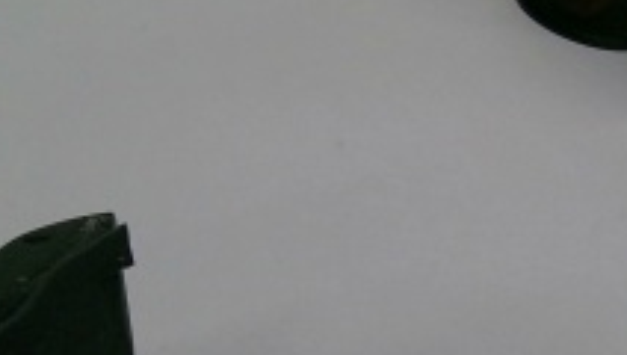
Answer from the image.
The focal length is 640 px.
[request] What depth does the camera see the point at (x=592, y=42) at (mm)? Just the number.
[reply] 319
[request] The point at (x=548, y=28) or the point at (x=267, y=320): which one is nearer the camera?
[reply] point at (x=267, y=320)
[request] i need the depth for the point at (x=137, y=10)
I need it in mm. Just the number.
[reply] 300
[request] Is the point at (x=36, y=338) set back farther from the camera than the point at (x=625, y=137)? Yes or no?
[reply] No
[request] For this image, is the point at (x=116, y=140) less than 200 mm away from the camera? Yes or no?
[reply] No
